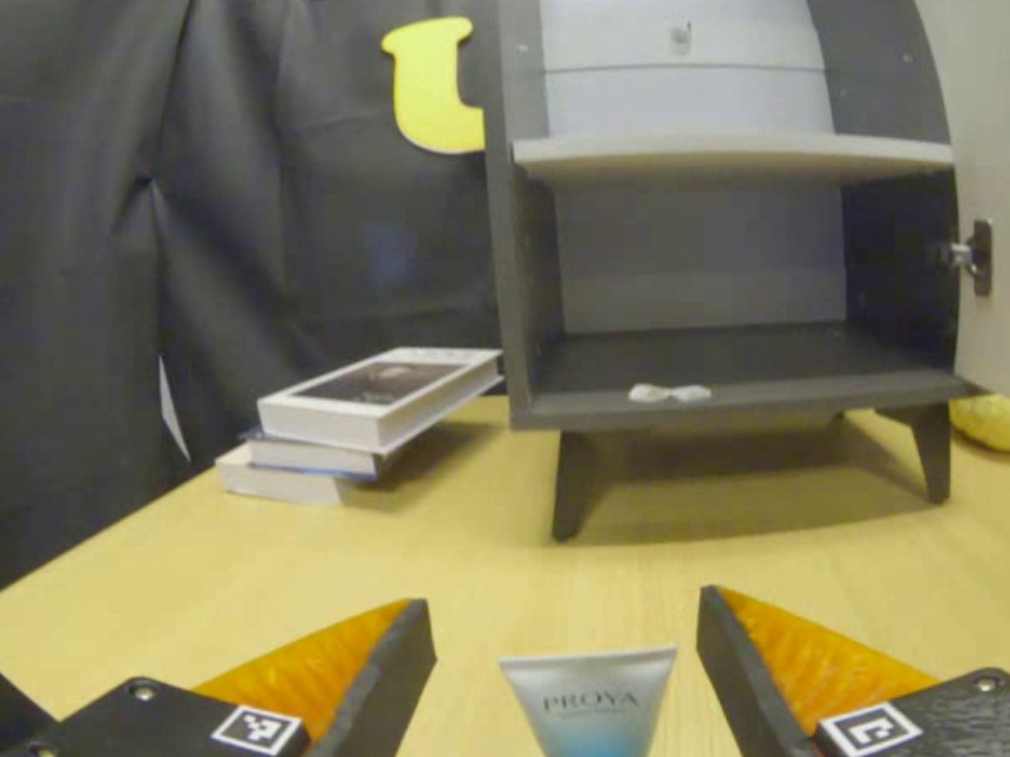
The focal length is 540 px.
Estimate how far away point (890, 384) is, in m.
0.38
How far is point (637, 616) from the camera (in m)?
0.34
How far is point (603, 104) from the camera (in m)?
0.62
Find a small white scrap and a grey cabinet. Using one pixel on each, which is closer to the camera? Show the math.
Small white scrap: pixel (661, 394), depth: about 41.3 cm
Grey cabinet: pixel (713, 157), depth: about 36.7 cm
Comparison: 36.7 < 41.3
Closer: grey cabinet
